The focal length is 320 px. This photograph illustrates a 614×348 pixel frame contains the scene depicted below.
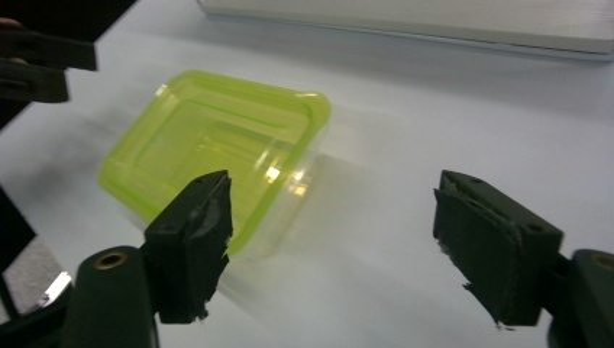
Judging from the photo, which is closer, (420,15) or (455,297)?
(455,297)

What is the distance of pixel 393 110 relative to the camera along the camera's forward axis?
22.3 centimetres

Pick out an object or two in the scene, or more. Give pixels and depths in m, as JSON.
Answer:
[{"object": "yellow-green lid", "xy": [210, 142], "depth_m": 0.263}]

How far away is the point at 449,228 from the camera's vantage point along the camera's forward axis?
90 mm

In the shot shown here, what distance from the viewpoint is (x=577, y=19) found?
0.192m

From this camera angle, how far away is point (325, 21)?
0.288 m

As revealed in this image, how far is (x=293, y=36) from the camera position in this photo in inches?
12.02

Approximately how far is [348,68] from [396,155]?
95 millimetres

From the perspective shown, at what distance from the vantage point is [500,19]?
213 mm

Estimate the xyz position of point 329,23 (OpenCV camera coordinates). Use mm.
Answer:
(22, -138, 287)

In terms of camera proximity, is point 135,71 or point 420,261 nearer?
point 420,261

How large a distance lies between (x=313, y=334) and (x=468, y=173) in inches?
5.02

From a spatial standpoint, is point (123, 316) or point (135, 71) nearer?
point (123, 316)

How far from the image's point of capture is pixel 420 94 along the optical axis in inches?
8.72

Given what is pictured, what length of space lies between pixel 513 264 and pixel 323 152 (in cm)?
16.6

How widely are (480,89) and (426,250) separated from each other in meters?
0.115

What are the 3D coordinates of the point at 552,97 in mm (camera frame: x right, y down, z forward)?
(148, -46, 187)

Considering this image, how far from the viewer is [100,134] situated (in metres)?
0.337
